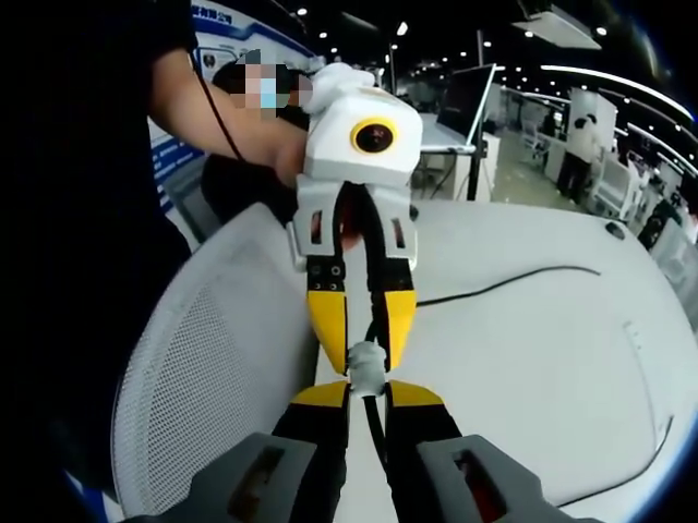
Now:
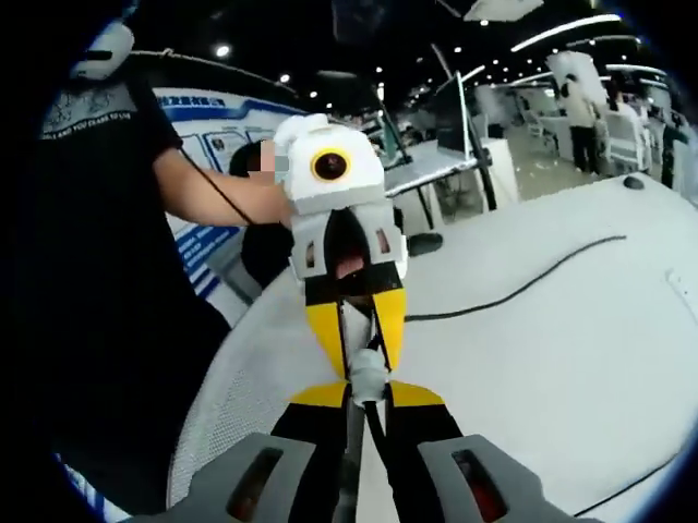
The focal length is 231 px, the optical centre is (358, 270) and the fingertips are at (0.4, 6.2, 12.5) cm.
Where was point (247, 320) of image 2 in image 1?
[202, 257]
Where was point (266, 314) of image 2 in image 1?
[225, 254]
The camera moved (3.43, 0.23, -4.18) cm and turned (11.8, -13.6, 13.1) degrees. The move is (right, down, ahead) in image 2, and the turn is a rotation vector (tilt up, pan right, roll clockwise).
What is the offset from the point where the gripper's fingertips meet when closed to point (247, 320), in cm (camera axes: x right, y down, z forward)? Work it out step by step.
In image 1: (202, 257)
Lens distortion: too large to triangulate
Depth ≈ 27.3 cm
Right of the camera ≈ -14.7 cm
Down from the camera ≈ 6.6 cm
From the fingertips = (right, down, depth) - fingertips = (-14.7, 6.6, 27.3) - (0.4, 6.2, 12.5) = (-15.1, 0.4, 14.8) cm
Between the fingers? no
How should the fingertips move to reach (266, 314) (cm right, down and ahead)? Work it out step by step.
In image 1: (225, 254)
Lens distortion: too large to triangulate
Depth ≈ 29.8 cm
Right of the camera ≈ -12.8 cm
Down from the camera ≈ 6.1 cm
From the fingertips = (right, down, depth) - fingertips = (-12.8, 6.1, 29.8) - (0.4, 6.2, 12.5) = (-13.2, -0.1, 17.3) cm
Between the fingers? no
